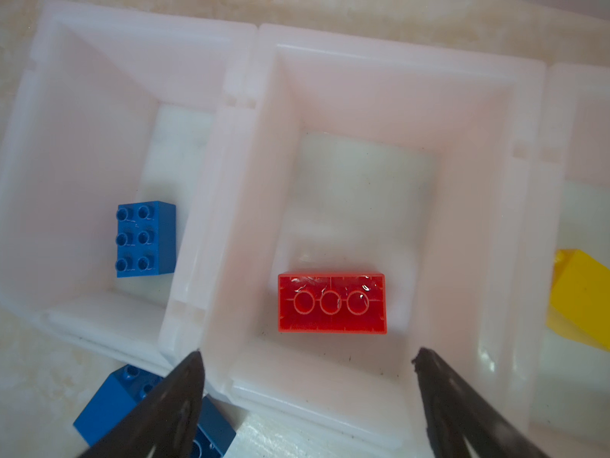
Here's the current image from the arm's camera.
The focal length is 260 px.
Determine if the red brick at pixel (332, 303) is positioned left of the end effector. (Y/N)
N
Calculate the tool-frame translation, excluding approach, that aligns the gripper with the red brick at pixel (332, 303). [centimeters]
right by 1.4 cm, down by 2.0 cm
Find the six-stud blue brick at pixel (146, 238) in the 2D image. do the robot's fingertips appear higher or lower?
lower
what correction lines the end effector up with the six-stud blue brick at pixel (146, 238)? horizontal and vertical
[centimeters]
left by 11.0 cm, up by 0.2 cm
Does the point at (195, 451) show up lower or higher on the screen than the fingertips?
lower
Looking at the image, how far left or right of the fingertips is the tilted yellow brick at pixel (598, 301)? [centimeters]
right by 14.5 cm
